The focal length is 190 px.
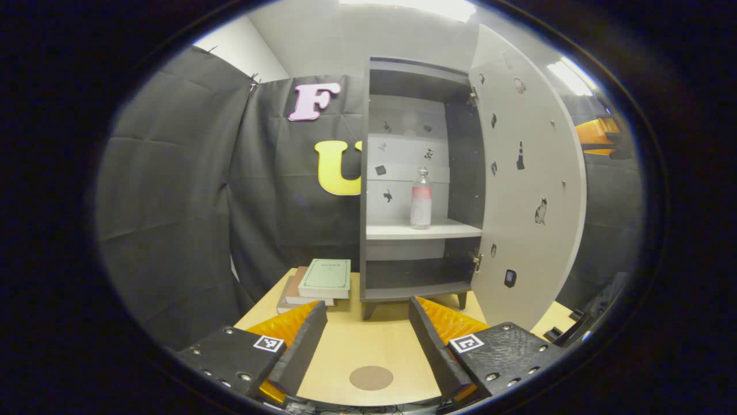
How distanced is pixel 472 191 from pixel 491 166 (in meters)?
0.139

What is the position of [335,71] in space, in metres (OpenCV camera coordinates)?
(-0.238, -1.157, 0.980)

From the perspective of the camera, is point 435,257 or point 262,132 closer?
point 435,257

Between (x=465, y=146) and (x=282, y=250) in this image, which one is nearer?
(x=465, y=146)

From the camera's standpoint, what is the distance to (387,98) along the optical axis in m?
0.705

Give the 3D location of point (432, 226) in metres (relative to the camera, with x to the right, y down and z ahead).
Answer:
(0.210, 0.064, 0.570)

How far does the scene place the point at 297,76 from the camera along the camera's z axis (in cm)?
90.9

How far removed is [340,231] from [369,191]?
11.96 inches

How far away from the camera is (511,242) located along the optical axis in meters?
0.346

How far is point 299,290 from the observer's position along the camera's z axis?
0.531 m

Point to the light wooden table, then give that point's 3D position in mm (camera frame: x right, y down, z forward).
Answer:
(346, 345), at (-60, 436, 383)

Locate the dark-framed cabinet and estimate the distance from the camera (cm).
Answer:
(364, 172), 44.1 cm

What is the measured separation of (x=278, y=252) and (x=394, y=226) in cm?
70.0

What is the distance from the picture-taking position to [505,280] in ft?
1.101

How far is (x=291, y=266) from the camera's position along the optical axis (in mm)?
935

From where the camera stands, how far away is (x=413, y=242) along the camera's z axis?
730mm

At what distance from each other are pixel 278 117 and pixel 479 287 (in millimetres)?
1316

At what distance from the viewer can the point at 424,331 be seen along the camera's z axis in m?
0.092

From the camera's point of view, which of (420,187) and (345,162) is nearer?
(420,187)
